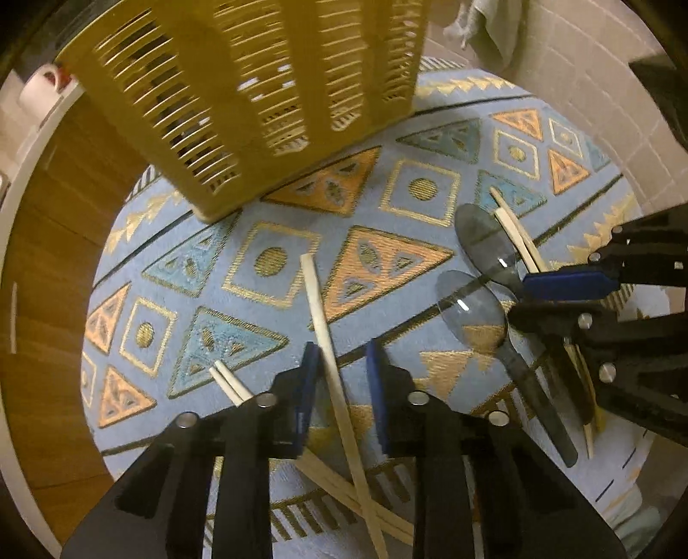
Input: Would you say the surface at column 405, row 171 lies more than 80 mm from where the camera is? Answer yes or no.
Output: yes
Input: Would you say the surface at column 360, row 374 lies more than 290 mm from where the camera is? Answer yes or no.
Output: no
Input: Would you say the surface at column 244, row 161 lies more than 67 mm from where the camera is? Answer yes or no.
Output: yes
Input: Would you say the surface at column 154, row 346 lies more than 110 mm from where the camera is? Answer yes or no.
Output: yes
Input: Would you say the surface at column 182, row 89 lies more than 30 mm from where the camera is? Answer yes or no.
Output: yes
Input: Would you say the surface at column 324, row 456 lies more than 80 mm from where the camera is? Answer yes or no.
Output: yes
